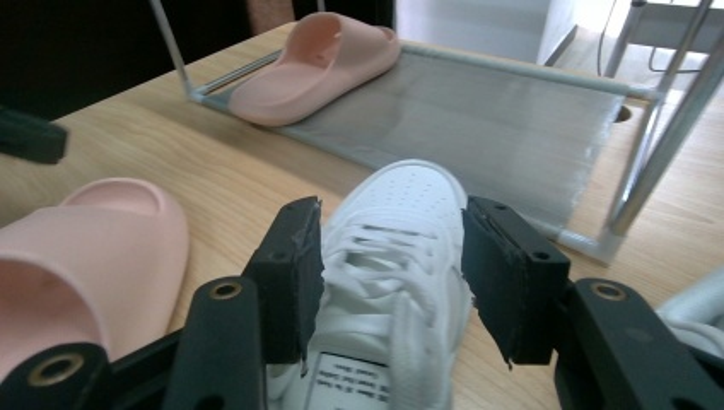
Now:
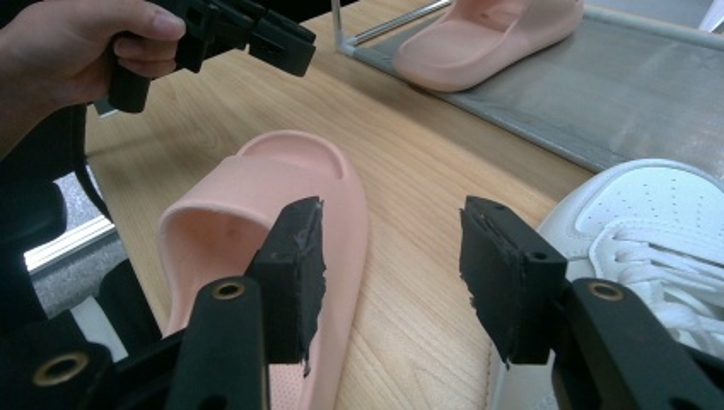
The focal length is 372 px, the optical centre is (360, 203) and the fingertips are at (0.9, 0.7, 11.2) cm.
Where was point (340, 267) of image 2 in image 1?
[143, 293]
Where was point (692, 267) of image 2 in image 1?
[387, 237]
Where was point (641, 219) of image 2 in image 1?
[374, 208]
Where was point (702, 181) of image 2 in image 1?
[434, 173]
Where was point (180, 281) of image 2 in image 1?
out of view
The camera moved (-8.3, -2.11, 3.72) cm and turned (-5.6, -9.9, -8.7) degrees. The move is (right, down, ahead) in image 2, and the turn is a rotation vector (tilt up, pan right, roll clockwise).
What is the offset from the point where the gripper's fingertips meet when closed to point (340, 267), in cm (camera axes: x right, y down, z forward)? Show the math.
In image 1: (143, 293)
Lens distortion: small
With the camera's turn undone = (143, 293) rotated by (5.6, 9.9, 8.7) degrees = (217, 224)
Parallax in x = 217 - 340 = -123 px
Pixels from centre = 217 - 360 = -143 px
Depth = (focal length * move right - pixels from centre * move ahead) / parallax = (372 * (-8.3) - (-143) * 3.72) / (-123) = (-3087.6 - (-531.96)) / (-123) = -2555.64 / (-123) = 20.8 cm
Right of the camera = (x - centre x) * depth / focal length = (340 - 360) * 20.8 / 372 = -1.1 cm
Down from the camera = (y - centre y) * depth / focal length = (267 - 203) * 20.8 / 372 = 3.6 cm
From the fingertips = (right, down, depth) - fingertips = (-1.1, 3.6, 20.8) - (0.9, 0.7, 11.2) = (-2.0, 2.9, 9.6) cm
Would closing now pinch that exact spot? no
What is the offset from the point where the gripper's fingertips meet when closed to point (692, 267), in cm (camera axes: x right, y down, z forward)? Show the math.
In image 1: (387, 237)
Lens distortion: small
With the camera's turn undone = (387, 237) rotated by (5.6, 9.9, 8.7) degrees = (450, 210)
Parallax in x = 450 - 692 = -242 px
Pixels from centre = 450 - 360 = 90 px
Depth = (focal length * move right - pixels from centre * move ahead) / parallax = (372 * (-8.3) - 90 * 3.72) / (-242) = (-3087.6 - 334.8) / (-242) = -3422.4 / (-242) = 14.1 cm
Right of the camera = (x - centre x) * depth / focal length = (692 - 360) * 14.1 / 372 = 12.6 cm
Down from the camera = (y - centre y) * depth / focal length = (267 - 203) * 14.1 / 372 = 2.4 cm
From the fingertips = (right, down, depth) - fingertips = (12.6, 2.4, 14.1) - (0.9, 0.7, 11.2) = (11.7, 1.7, 2.9) cm
Would closing now pinch that exact spot? no
